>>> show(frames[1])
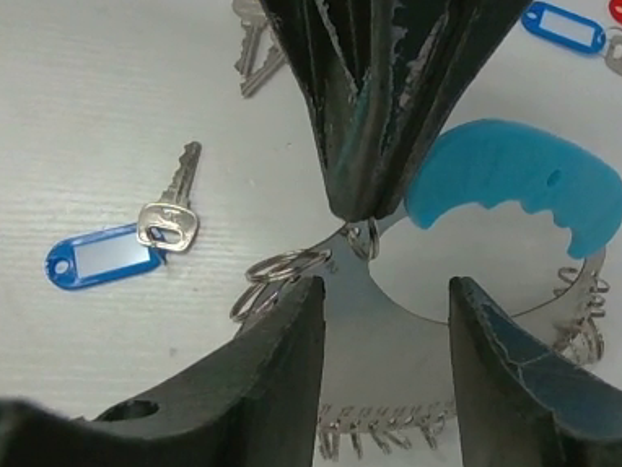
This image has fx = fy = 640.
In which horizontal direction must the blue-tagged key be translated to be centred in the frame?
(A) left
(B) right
B
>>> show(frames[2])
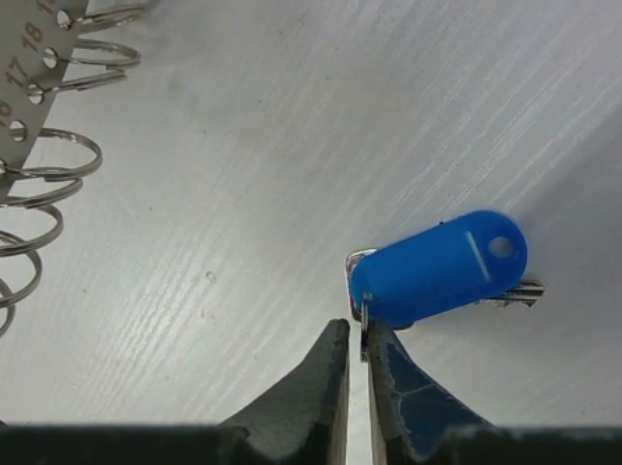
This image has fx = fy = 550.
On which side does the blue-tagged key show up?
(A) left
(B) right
B
